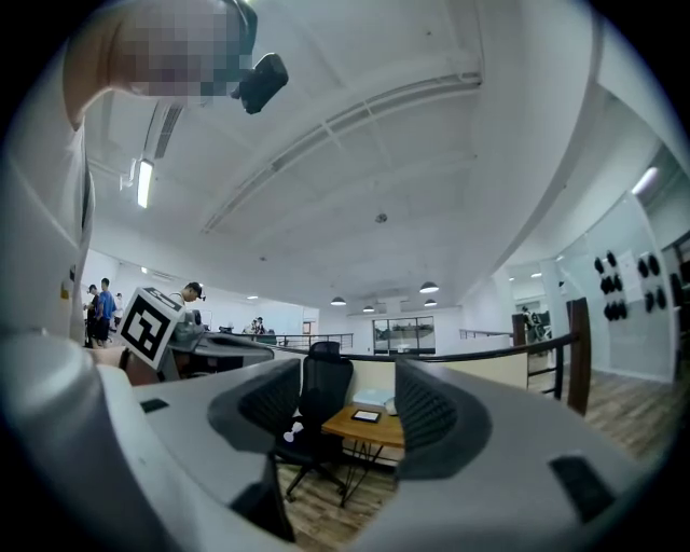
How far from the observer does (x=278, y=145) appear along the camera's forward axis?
5.538 ft

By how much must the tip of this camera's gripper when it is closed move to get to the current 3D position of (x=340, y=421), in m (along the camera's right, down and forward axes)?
(-0.028, 0.776, 0.653)

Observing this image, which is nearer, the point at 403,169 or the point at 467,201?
the point at 403,169

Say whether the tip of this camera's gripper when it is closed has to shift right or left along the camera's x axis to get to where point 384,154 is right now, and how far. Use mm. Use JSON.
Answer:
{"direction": "right", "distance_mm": 586}

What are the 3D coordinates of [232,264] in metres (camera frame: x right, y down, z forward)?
(-3.169, -0.364, 3.984)

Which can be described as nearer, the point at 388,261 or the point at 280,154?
the point at 280,154

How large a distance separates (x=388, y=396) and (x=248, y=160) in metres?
3.21

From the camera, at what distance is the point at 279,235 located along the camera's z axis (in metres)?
4.13

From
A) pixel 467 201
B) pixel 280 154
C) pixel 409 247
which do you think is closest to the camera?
pixel 280 154

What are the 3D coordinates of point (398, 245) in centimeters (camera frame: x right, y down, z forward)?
(151.2, -94.0, 453.5)

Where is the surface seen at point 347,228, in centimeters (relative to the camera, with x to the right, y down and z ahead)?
(3.8, -123.2, 392.3)

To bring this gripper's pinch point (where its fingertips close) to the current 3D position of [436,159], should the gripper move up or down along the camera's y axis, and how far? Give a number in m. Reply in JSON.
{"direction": "up", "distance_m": 1.932}

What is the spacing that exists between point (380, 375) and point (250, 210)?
3.84 meters

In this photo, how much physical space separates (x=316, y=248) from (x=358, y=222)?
1.65 meters

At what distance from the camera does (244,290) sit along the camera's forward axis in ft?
13.93

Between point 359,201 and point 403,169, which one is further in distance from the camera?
point 359,201

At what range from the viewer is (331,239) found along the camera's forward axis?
4.39 m

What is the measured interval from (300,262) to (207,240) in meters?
2.98

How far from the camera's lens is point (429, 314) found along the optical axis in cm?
751.2

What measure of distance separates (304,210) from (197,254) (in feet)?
9.77

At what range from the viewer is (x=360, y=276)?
6563mm

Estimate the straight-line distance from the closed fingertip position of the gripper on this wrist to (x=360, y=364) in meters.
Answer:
1.42

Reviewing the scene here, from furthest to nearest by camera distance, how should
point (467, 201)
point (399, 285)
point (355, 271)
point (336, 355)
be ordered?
1. point (399, 285)
2. point (355, 271)
3. point (467, 201)
4. point (336, 355)

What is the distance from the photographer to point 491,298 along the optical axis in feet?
10.77

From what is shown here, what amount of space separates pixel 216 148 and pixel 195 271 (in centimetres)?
304.2

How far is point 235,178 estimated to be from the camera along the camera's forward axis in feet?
6.84

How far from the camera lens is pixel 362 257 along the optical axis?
5.18 metres
